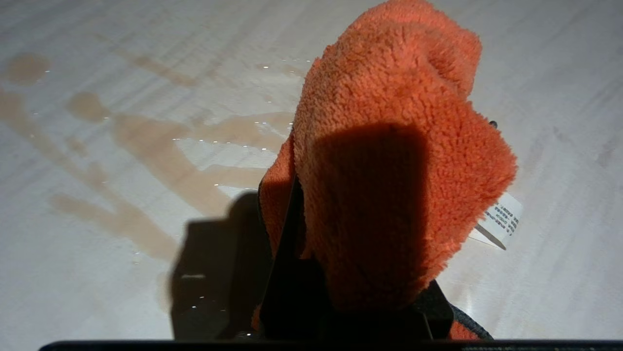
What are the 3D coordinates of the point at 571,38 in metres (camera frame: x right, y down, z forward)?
(0.124, -0.066, 0.149)

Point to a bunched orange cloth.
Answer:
(390, 160)

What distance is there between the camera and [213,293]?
0.375ft

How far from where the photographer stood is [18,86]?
0.129 m

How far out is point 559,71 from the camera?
0.144 metres

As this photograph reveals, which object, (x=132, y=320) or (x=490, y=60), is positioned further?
(x=490, y=60)

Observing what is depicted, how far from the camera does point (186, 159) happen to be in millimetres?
125

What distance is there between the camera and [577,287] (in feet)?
0.395

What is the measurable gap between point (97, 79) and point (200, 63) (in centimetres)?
4.4

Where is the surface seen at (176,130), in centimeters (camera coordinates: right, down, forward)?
(-5.6, -1.9, 12.8)

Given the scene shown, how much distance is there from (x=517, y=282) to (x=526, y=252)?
1.2cm

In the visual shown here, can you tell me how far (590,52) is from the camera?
0.485 ft

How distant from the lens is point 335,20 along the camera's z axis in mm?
144

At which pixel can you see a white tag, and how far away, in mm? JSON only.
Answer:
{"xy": [502, 219], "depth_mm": 125}

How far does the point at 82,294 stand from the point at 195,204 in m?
0.050

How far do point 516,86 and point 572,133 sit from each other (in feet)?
0.103

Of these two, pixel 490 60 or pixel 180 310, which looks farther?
pixel 490 60

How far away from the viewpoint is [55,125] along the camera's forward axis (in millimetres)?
126
